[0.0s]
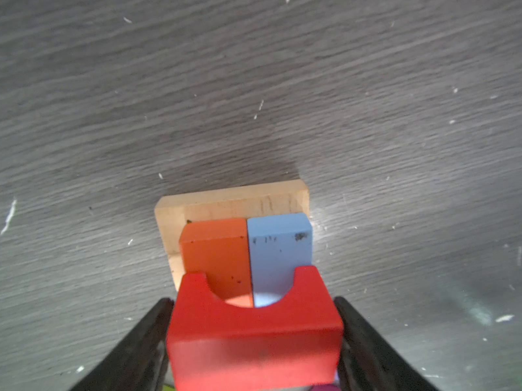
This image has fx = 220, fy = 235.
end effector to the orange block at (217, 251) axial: 1.3 cm.
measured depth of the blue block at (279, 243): 9.7 cm.
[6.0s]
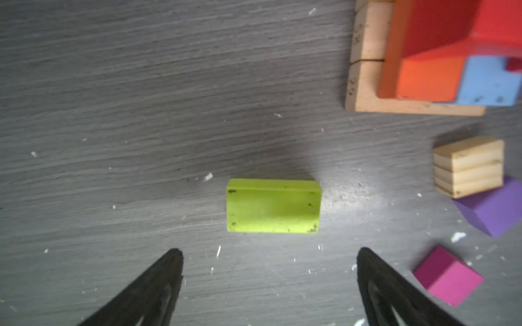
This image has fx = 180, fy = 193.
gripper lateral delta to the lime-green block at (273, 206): 0.6 cm right.
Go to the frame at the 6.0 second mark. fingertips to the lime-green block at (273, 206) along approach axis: 2.9 cm.
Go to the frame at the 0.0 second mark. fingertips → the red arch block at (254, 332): 2.1 cm.
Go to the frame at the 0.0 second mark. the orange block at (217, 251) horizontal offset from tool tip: 1.3 cm left.
